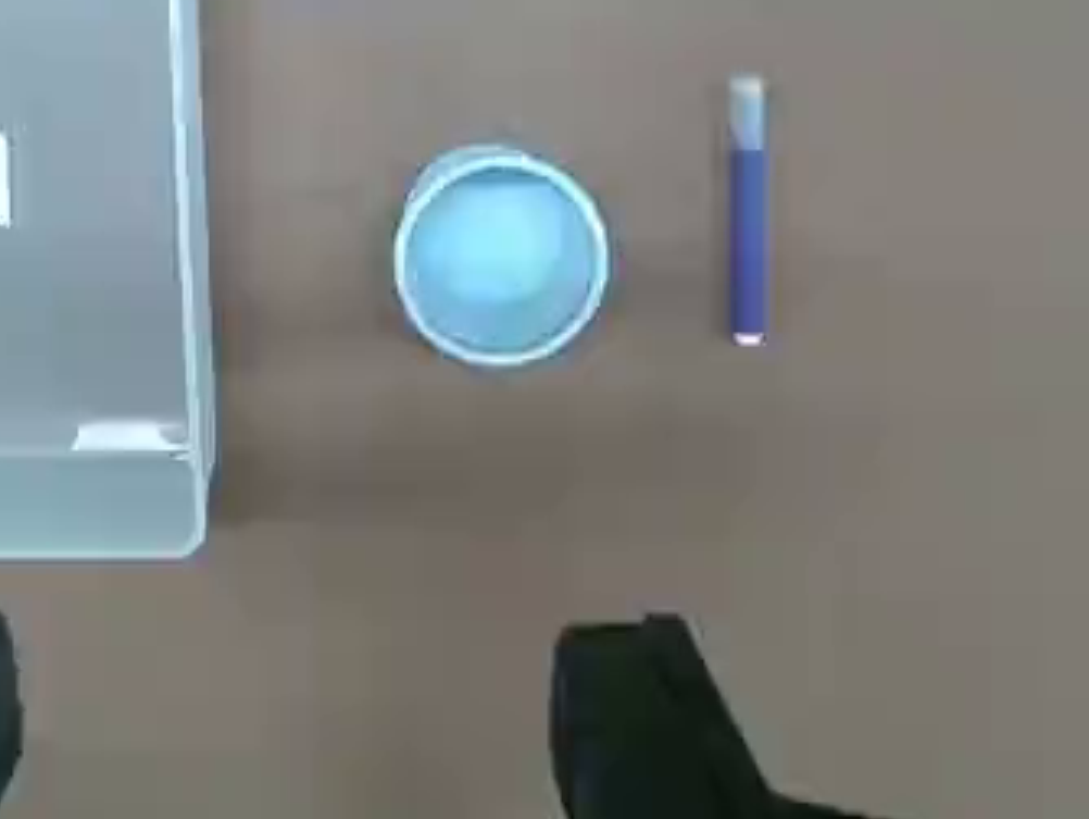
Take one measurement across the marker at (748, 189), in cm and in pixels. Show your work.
True size: about 13.2 cm
Edges: (746, 76), (751, 344)
Apparent size = sqrt((751 - 746)^2 + (344 - 76)^2) = 268 px
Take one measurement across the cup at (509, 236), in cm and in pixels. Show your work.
True size: about 9.6 cm
Edges: (467, 363), (535, 159)
Apparent size = sqrt((535 - 467)^2 + (363 - 159)^2) = 215 px
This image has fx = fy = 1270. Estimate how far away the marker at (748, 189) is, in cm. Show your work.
Depth = focal length * true size / apparent size = 1270 * 13.2 / 268 = 62.6 cm
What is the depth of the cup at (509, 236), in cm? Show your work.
Depth = focal length * true size / apparent size = 1270 * 9.6 / 215 = 56.7 cm
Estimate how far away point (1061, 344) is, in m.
0.639
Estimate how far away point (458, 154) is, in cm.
61.9
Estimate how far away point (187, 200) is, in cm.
56.5
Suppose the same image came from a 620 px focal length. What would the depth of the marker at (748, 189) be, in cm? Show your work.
Depth = focal length * true size / apparent size = 620 * 13.2 / 268 = 30.5 cm
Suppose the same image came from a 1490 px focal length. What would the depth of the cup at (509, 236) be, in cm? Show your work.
Depth = focal length * true size / apparent size = 1490 * 9.6 / 215 = 66.5 cm
